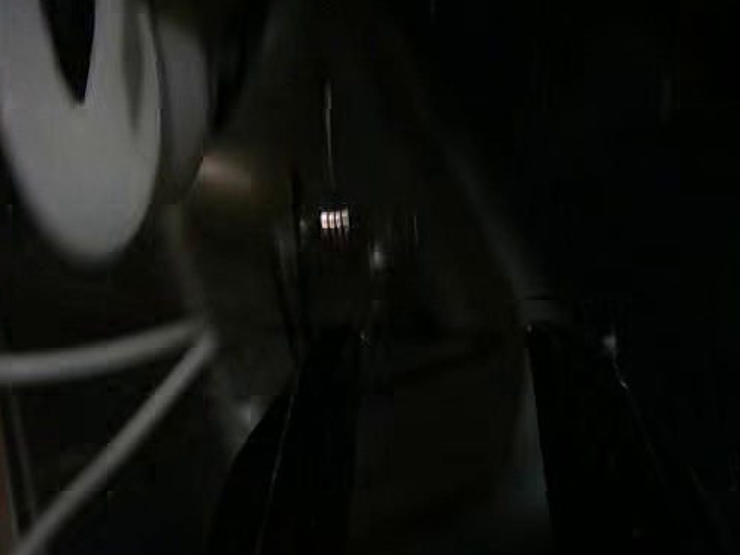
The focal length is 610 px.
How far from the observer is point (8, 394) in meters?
0.426

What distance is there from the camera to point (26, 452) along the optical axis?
40.9cm

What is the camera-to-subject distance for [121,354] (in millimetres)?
338

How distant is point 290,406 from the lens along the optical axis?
82 mm

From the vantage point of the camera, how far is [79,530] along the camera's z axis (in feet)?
1.291

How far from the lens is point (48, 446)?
0.417 m

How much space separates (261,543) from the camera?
63 millimetres
